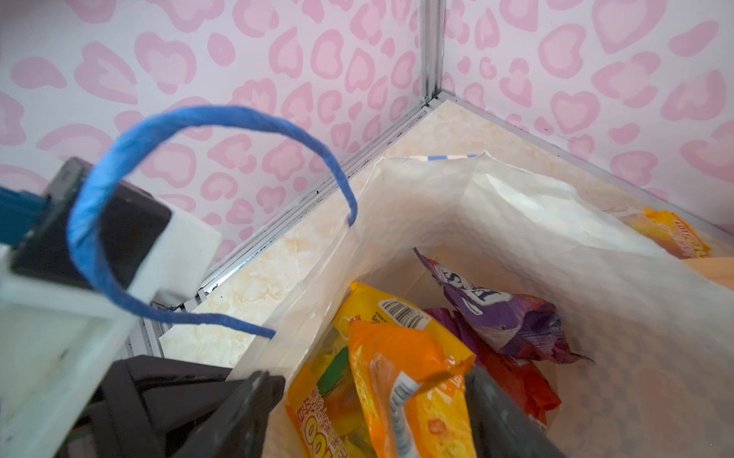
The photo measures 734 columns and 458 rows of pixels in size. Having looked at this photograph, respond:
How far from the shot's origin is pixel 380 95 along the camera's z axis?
0.59 meters

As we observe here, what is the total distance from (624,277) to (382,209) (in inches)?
6.02

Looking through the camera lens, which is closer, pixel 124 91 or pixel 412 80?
pixel 124 91

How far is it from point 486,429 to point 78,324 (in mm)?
125

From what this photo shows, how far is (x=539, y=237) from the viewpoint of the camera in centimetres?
19.0

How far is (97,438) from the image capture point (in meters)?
0.09

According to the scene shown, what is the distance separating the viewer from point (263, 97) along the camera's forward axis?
1.434 ft

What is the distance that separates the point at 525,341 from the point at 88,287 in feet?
1.01

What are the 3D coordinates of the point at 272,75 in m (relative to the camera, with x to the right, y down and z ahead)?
(-0.148, -0.224, 0.428)

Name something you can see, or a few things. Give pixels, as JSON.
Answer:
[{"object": "blue handle", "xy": [188, 119]}, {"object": "orange packet", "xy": [416, 390]}]

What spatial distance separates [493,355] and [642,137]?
0.38 m

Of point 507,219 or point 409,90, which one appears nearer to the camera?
point 507,219

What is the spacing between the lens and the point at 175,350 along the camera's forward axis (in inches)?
17.34

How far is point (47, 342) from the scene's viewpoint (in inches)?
3.10

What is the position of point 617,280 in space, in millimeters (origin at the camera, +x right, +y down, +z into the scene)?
(154, 30, 168)

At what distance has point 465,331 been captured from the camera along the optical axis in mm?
268

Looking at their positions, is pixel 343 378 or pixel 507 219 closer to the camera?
pixel 507 219

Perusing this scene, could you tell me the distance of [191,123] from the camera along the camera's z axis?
63 millimetres
